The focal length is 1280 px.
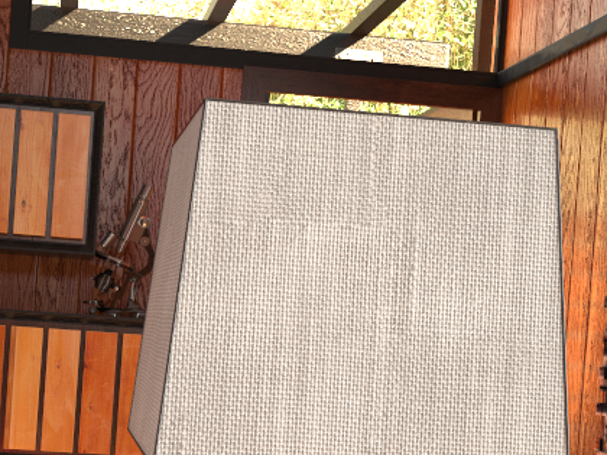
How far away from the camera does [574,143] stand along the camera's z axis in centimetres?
322

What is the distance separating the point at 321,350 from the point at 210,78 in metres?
2.73

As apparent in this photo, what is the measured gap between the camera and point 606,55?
3.09 metres

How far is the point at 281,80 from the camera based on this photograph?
3647mm

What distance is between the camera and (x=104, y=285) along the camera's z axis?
10.9 feet

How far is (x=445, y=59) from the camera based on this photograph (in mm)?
3773

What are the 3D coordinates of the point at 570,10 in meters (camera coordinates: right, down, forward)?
(0.66, -0.53, 3.33)

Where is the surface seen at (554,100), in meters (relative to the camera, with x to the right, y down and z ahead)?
(0.63, -0.32, 3.38)

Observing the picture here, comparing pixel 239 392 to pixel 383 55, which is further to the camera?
pixel 383 55

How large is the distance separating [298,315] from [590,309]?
2179 millimetres

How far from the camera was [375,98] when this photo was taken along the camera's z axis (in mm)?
3694

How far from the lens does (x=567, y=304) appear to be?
10.4 feet

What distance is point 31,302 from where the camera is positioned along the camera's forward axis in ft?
11.4

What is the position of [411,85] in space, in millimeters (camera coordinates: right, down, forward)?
(299, -395, 3717)

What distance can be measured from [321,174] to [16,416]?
2.35 m

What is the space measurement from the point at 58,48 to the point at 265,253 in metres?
2.73

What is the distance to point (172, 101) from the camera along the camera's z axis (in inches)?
141

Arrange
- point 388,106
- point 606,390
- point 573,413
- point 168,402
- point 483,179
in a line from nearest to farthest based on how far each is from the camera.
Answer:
point 168,402, point 483,179, point 606,390, point 573,413, point 388,106

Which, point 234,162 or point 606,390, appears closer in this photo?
point 234,162

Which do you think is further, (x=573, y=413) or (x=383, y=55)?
(x=383, y=55)

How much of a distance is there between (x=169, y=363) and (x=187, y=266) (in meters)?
0.07

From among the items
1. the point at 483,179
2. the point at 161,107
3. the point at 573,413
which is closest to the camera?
the point at 483,179

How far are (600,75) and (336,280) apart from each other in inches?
89.9
